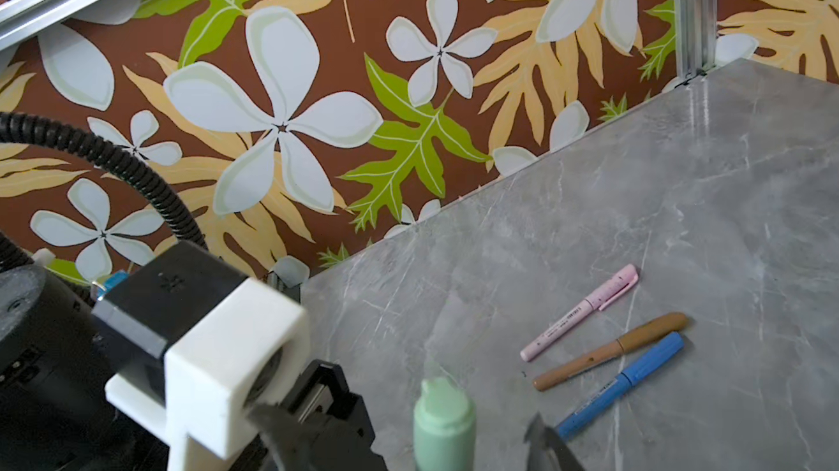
**If the pink pen at (617,285) were slid sideways to the nearer side edge of the photo, which edge would it reach, right or left?**
right

**Should a stitched panorama frame go on the left or right edge to reveal more space on the pink pen at (617,285)'s side of the gripper?**
right

